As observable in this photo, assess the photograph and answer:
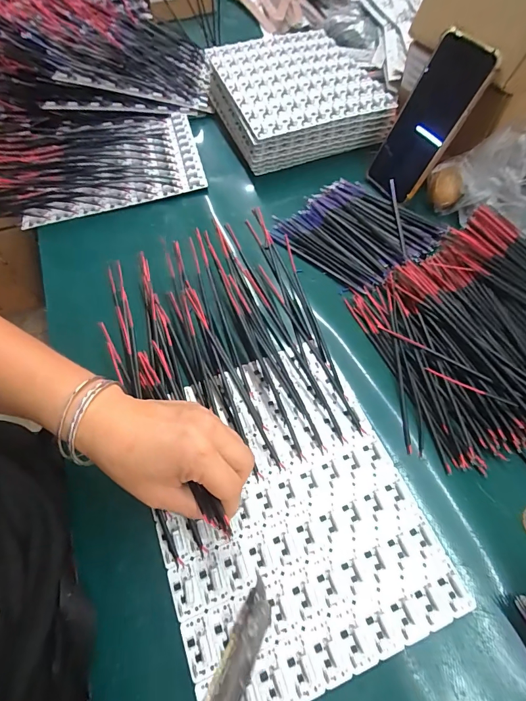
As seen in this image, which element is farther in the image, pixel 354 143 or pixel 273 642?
pixel 354 143

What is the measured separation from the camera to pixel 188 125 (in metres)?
0.57

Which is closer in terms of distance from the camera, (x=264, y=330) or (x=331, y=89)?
(x=264, y=330)

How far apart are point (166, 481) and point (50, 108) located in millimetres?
633

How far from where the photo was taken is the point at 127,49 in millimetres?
568

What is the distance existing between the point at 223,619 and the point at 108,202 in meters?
0.47

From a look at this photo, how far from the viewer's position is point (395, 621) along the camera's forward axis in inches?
9.97

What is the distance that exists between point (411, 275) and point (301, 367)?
15.6 cm

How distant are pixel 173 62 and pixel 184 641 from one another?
778 millimetres

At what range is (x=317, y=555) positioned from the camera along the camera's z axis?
0.28 meters

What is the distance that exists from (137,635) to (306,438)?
0.615 ft

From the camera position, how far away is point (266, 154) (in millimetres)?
475

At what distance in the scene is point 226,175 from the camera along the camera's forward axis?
0.51 meters

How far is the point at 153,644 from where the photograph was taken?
0.26 m

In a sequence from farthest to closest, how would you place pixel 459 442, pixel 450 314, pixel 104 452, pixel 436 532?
pixel 450 314 > pixel 459 442 > pixel 436 532 > pixel 104 452

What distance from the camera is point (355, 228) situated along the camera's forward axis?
42.9 cm

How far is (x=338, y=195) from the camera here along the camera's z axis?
45.5 centimetres

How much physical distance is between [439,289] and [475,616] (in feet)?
0.90

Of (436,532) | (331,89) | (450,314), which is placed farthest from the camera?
(331,89)

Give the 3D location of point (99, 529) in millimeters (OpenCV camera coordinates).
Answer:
(-129, 141, 290)

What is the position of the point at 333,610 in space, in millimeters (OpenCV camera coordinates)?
(50, 183, 259)

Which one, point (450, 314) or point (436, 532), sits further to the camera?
point (450, 314)

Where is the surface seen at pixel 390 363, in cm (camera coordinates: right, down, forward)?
(12.4, 1.3, 35.7)
